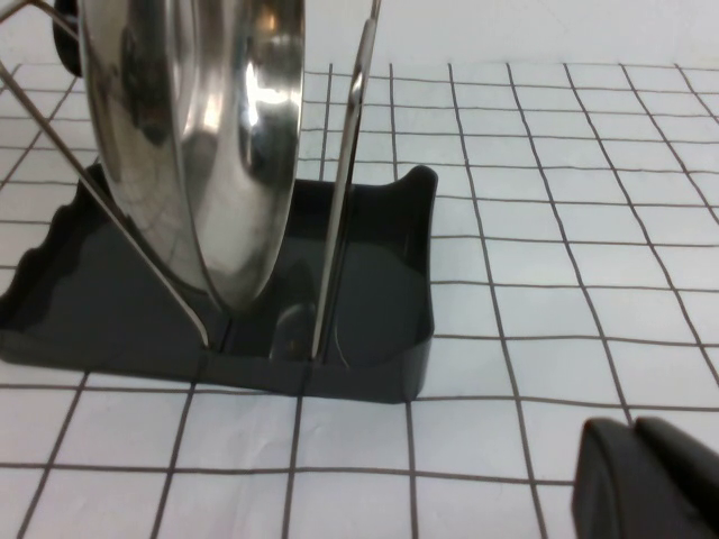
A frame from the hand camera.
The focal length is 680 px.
> Which lies at the greater depth: the point at x=448, y=195 or the point at x=264, y=486?
point at x=448, y=195
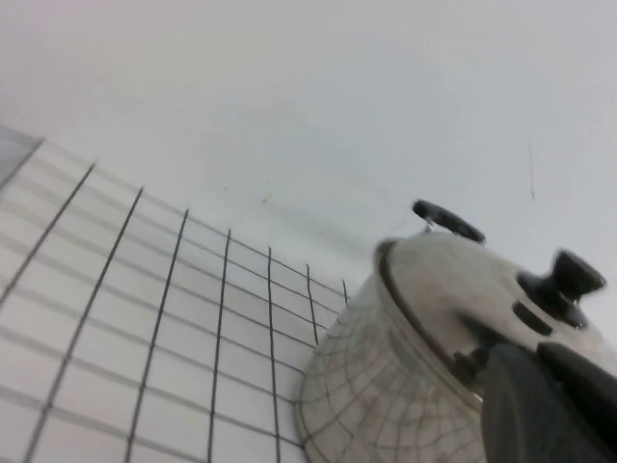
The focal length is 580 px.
> Which lies at the greater depth: the point at x=350, y=361 or the point at x=410, y=108?
point at x=410, y=108
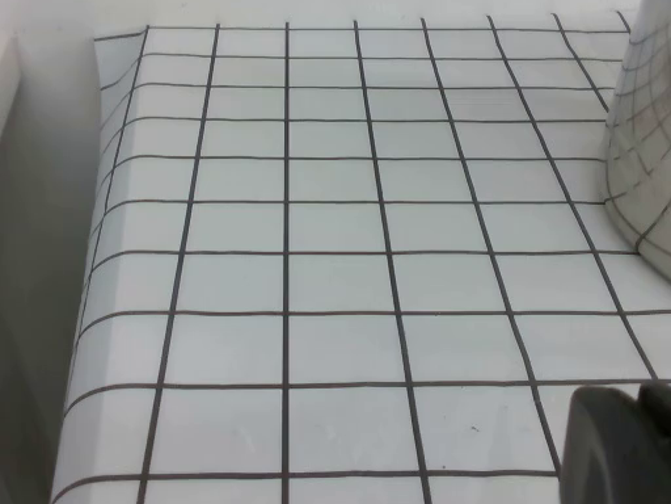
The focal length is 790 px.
> Which lies at the greater depth: the point at x=451, y=428 or the point at x=485, y=277?
point at x=485, y=277
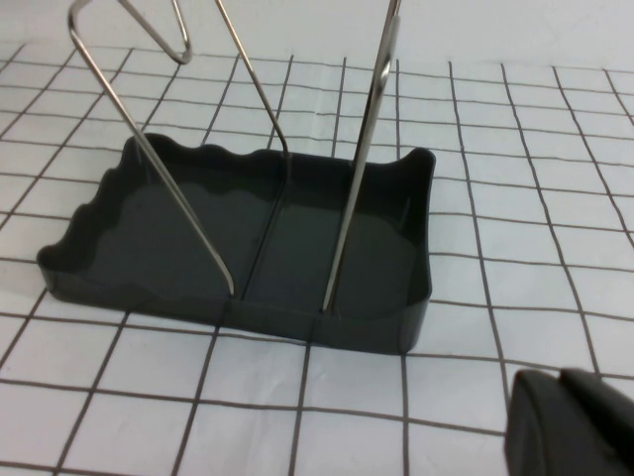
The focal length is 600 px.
> Which lies at the greater depth: the point at x=75, y=226 or the point at x=97, y=99?
point at x=97, y=99
